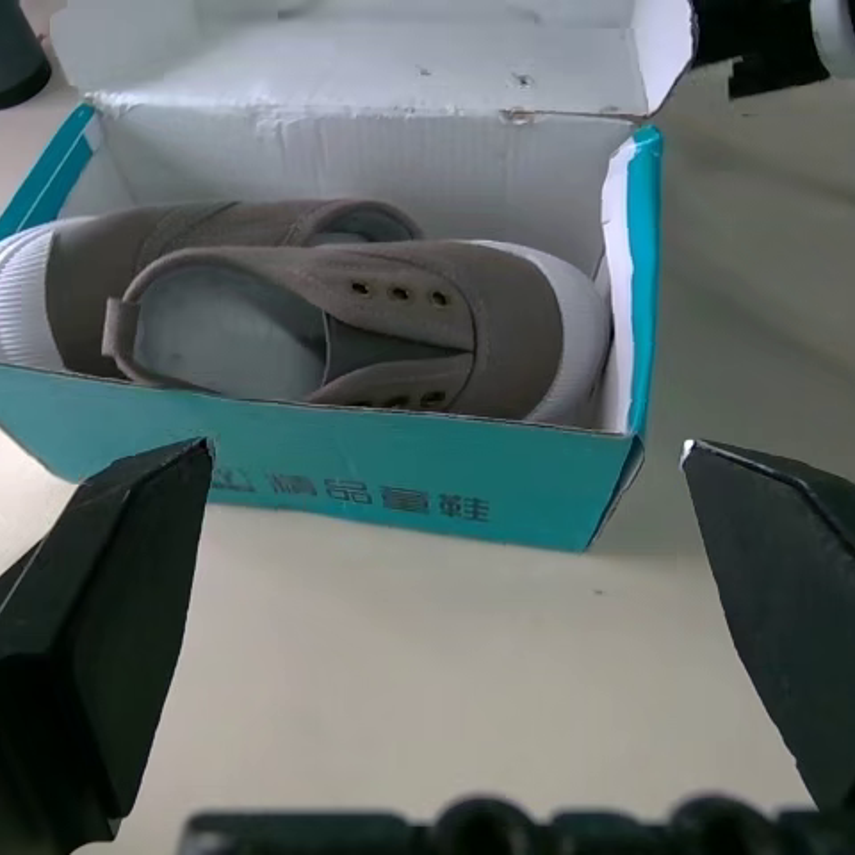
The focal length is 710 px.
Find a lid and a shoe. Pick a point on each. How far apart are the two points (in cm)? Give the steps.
Lid: pixel (576, 57), depth ~ 24.5 cm
Shoe: pixel (32, 294), depth ~ 20.1 cm
Offset across the image ~ 19.2 cm
Depth offset = 24.5 - 20.1 = 4.4 cm
Total distance = sqrt(offset across the image**2 + depth offset**2) = sqrt(19.2**2 + 4.4**2) = 19.7 cm
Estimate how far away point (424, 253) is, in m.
0.203
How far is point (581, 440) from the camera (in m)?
0.166
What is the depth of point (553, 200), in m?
0.252
